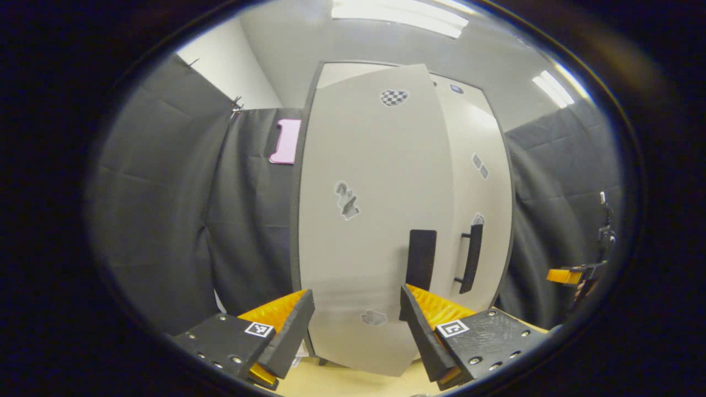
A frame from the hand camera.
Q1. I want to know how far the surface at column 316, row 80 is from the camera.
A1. 36.1 cm

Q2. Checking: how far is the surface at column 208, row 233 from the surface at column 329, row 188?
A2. 83.1 cm

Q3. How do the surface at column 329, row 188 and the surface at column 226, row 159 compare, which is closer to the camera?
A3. The surface at column 329, row 188

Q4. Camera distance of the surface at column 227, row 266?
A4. 66.3 cm

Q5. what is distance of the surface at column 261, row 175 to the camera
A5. 84.6 cm

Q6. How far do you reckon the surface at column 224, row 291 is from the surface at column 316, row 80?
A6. 110.5 cm

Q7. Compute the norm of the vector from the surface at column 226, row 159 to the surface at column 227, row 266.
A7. 67.3 cm

